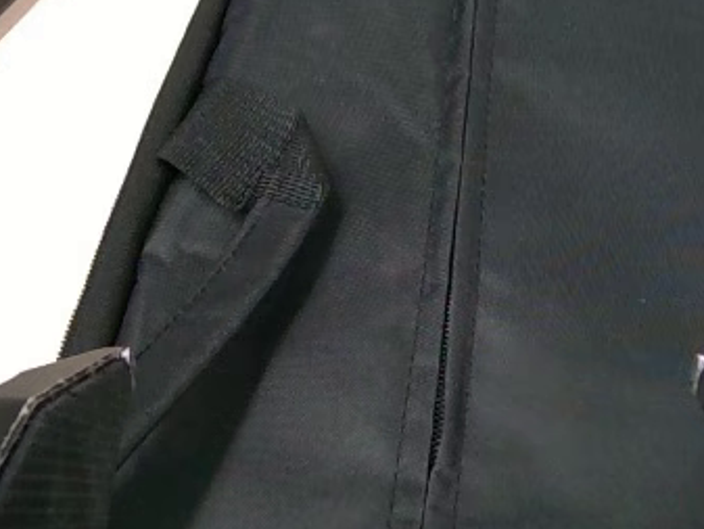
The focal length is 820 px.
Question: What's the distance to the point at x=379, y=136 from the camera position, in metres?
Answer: 0.245m from the camera.

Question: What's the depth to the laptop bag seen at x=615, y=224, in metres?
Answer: Maybe 0.228m.

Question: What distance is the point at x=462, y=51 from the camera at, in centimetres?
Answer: 26.2cm from the camera.

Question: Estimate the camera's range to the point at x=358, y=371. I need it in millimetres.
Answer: Its depth is about 208mm.

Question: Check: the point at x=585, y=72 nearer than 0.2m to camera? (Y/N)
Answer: N

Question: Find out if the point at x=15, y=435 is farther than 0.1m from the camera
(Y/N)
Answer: N

